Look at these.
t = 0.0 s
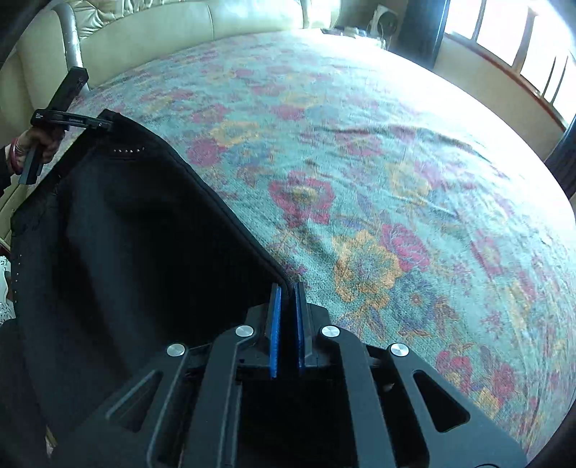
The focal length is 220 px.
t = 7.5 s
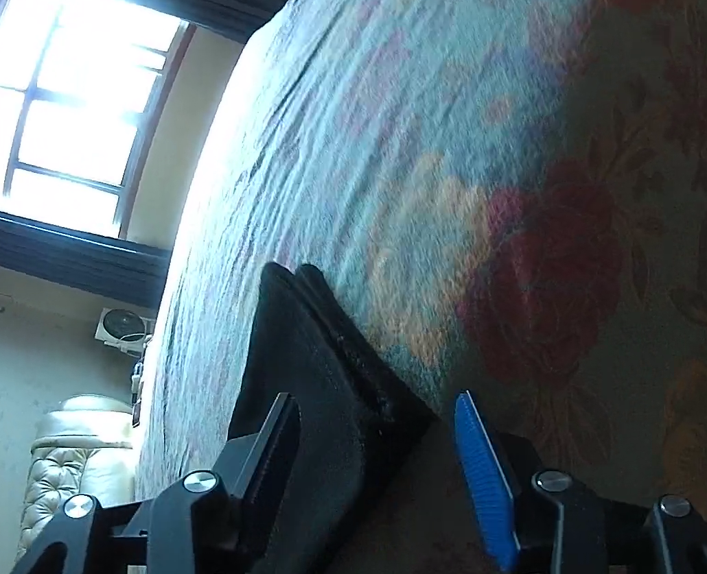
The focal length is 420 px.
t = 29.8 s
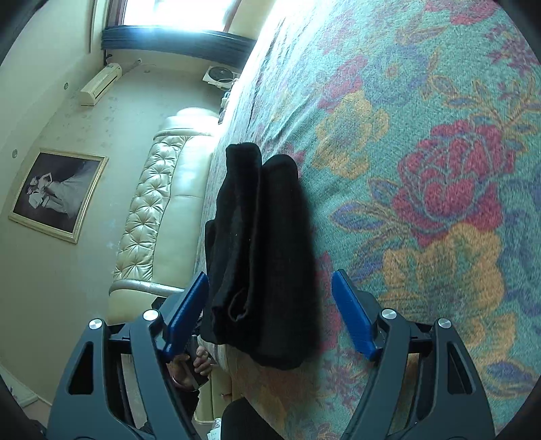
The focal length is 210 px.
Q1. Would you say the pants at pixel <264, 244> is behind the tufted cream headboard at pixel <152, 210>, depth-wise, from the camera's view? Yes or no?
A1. no

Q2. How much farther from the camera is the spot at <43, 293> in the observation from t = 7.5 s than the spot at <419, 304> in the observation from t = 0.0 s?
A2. 276.1 cm

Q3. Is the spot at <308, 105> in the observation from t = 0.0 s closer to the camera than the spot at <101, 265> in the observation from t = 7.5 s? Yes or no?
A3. yes

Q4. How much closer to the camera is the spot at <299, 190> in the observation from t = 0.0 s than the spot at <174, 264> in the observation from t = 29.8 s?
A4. 94.9 cm

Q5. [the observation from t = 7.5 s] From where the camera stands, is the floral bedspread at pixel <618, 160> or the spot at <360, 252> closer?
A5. the floral bedspread at pixel <618, 160>

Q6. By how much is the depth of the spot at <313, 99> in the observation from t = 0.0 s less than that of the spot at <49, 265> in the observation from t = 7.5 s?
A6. 247.7 cm

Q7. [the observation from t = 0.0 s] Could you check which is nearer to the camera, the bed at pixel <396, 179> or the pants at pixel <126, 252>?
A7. the pants

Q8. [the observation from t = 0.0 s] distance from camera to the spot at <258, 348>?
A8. 7.1 cm

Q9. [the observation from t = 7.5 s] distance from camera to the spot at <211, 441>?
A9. 40.3 cm

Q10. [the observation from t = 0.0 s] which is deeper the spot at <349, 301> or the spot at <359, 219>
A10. the spot at <359, 219>

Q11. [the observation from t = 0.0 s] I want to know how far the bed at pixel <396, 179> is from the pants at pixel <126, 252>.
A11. 33.2 cm

